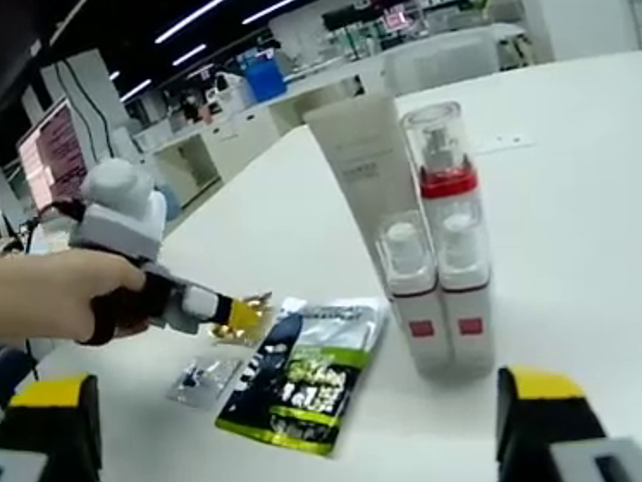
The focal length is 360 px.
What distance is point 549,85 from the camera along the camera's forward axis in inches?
26.05

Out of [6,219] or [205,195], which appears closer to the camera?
[6,219]

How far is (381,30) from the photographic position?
4.54 meters

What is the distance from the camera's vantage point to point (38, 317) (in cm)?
17.2

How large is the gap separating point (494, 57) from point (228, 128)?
2369 millimetres

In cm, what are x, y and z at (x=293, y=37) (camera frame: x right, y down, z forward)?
(-41.6, -335.8, 527.1)

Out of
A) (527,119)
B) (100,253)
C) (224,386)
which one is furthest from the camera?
(527,119)

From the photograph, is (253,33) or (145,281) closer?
(145,281)

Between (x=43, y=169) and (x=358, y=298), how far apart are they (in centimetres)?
74.5

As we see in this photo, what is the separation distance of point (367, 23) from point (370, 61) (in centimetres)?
265.3

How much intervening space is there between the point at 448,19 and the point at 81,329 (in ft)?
14.34

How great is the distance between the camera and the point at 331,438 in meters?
0.22

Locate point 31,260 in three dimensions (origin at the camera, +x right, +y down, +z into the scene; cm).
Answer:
(-18.5, 1.7, 17.7)

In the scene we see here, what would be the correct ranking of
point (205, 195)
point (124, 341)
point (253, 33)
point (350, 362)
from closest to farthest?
point (350, 362) → point (124, 341) → point (205, 195) → point (253, 33)

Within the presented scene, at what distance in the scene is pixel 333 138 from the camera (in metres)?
0.22

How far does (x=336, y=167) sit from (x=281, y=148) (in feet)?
2.78

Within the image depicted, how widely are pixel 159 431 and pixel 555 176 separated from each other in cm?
51.6

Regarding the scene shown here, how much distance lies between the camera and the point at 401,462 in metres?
0.19

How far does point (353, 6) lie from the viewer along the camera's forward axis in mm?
4640

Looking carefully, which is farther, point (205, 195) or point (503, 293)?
point (205, 195)

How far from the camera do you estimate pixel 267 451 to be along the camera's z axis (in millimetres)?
232

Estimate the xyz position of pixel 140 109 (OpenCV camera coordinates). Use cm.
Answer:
(-288.1, -208.6, 498.2)

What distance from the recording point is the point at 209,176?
4038mm
